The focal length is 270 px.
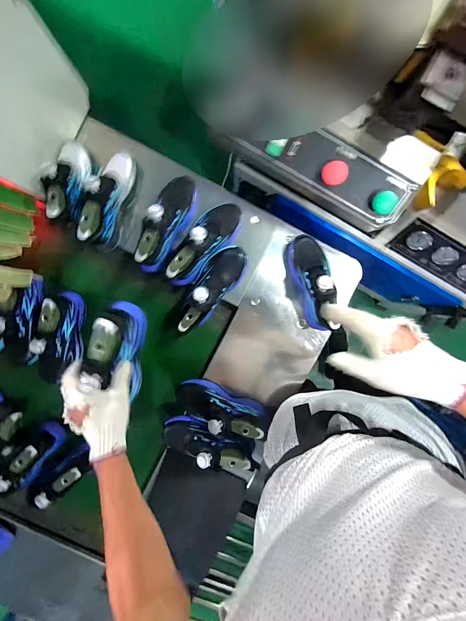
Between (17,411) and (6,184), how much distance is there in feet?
1.72

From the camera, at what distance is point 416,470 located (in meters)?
0.35

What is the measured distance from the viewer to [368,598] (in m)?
0.19

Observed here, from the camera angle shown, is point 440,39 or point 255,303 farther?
point 255,303

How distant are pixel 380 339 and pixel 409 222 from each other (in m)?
0.49

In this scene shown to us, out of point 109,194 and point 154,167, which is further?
point 154,167

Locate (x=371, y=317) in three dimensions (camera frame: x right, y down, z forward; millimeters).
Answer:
(179, 9, 357)

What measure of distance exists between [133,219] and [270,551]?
0.70 m

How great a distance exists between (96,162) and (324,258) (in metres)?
0.58

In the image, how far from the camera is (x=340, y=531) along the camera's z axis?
253 mm

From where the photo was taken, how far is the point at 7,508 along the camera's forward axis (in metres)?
0.70

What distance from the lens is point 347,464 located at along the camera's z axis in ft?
1.24

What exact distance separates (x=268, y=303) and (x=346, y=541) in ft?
1.68

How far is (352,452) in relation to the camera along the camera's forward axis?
0.39m

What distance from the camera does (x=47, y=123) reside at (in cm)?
57.6

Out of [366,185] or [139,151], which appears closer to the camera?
[366,185]

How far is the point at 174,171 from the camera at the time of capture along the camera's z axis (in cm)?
75.2

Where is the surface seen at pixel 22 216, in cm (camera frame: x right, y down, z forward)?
(-46.9, -20.9, 61.2)

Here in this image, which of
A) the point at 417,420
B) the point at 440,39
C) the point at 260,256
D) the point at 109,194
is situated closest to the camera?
the point at 440,39

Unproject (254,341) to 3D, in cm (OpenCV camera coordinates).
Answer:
(7.0, 10.3, 89.7)

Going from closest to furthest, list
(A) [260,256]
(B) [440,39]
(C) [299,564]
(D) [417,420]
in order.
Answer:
(C) [299,564]
(B) [440,39]
(D) [417,420]
(A) [260,256]

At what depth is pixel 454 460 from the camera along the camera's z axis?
1.444 feet

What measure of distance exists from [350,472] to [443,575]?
179 millimetres
